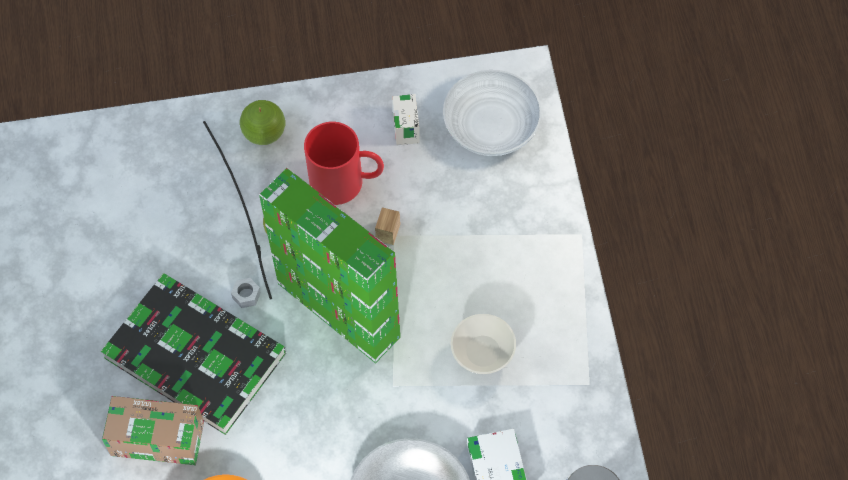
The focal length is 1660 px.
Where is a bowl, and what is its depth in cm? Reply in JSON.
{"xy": [492, 112], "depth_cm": 269.1}
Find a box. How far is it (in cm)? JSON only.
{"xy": [332, 264], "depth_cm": 229.6}
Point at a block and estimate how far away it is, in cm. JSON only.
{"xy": [387, 225], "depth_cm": 255.5}
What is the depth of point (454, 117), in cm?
267.5
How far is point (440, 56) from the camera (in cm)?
354.9
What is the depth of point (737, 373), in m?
3.205
